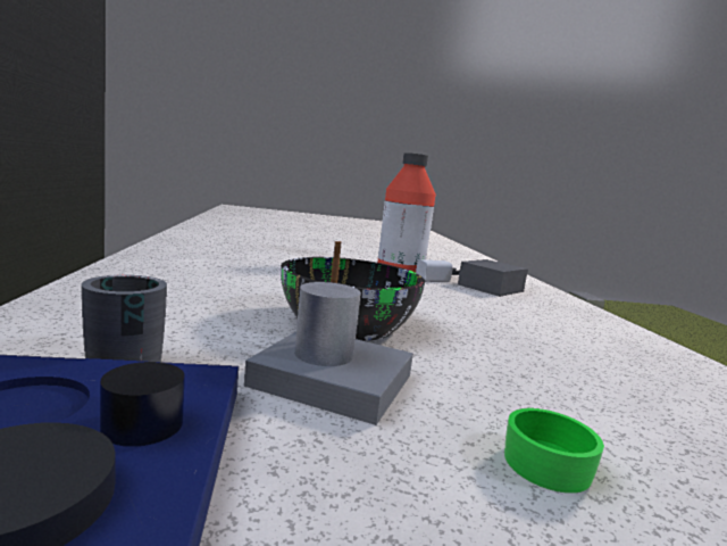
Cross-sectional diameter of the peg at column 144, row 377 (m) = 0.03 m
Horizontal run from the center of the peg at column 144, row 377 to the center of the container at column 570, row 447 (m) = 0.17 m
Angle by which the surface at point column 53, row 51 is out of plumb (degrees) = 0 deg
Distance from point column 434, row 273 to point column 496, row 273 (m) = 0.07 m
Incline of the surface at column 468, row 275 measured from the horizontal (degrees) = 90 deg
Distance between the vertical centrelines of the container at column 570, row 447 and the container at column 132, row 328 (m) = 0.21 m
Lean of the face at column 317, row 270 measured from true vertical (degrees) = 11 deg
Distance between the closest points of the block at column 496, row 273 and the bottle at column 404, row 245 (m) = 0.05 m
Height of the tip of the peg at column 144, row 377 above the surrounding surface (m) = 0.02 m
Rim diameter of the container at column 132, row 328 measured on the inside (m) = 0.03 m
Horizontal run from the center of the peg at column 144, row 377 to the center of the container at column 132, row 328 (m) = 0.09 m
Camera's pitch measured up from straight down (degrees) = 78 deg
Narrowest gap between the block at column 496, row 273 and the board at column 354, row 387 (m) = 0.27 m
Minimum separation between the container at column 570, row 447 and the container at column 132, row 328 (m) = 0.18 m
